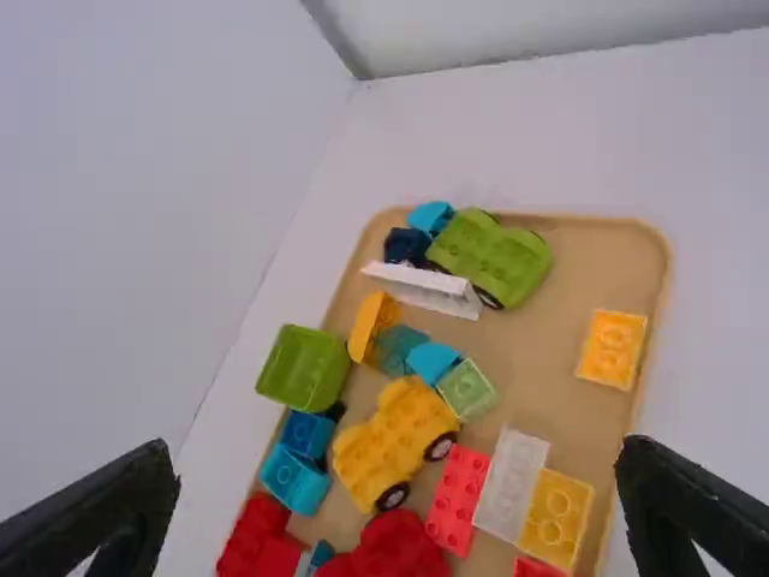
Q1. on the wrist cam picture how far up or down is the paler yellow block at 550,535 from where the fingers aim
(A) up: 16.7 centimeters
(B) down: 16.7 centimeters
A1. B

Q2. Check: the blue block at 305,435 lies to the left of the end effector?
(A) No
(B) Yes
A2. B

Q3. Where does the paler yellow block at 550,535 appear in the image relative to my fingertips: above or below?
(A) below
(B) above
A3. A

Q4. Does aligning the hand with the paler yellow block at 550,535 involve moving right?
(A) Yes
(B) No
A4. A

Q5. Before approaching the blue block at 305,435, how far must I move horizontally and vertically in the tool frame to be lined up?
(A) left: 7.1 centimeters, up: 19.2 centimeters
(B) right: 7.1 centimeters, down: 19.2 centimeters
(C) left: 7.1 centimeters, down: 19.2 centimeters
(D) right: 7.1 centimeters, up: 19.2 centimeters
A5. C

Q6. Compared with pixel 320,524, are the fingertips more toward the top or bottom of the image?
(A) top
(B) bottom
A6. A

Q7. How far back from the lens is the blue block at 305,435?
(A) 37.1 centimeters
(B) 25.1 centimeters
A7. A

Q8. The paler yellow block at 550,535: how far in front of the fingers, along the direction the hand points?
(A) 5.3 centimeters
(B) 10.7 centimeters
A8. B

